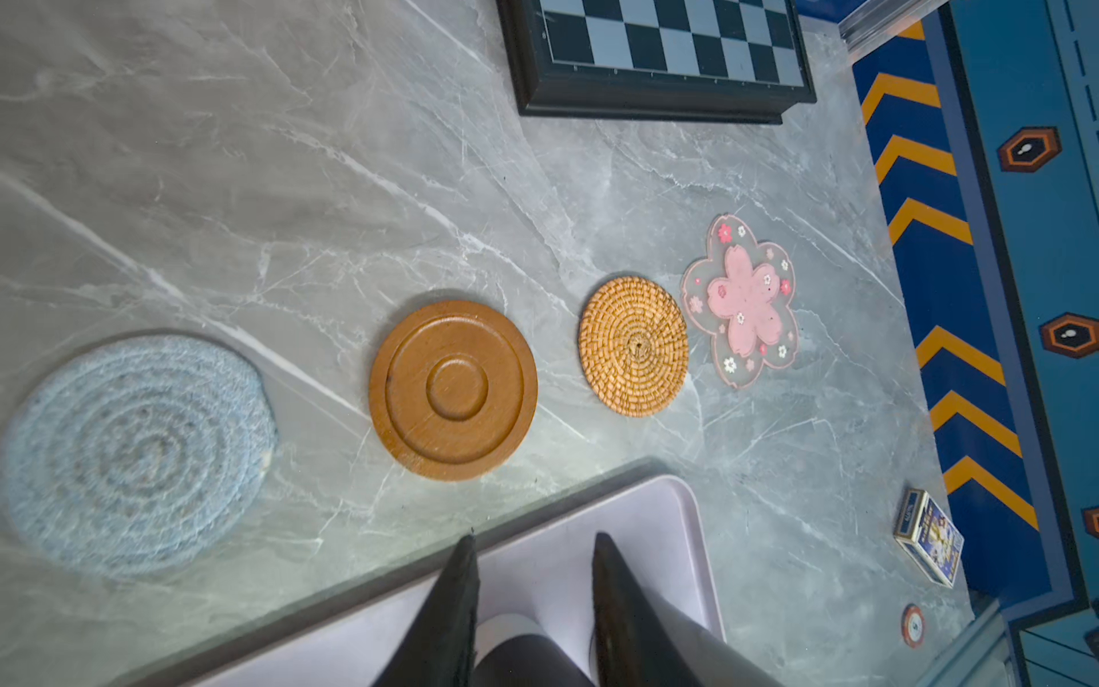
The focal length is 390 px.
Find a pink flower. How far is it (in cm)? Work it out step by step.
Location: (742, 294)
Edges: (738, 245), (749, 354)
Apparent span = √((749 - 738)² + (354 - 245)²) = 110 px
Actual span ≈ 9.9 cm
Depth = focal length · actual span / apparent span = 390 · 9.9 / 110 = 35.1 cm
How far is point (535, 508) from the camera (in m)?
0.273
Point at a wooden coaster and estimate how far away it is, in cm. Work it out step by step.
Location: (452, 375)
Edges: (369, 390), (537, 390)
Apparent span = 537 - 369 = 168 px
Actual span ≈ 10.7 cm
Depth = focal length · actual span / apparent span = 390 · 10.7 / 168 = 24.8 cm
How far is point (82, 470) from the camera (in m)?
0.182
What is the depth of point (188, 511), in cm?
19.5
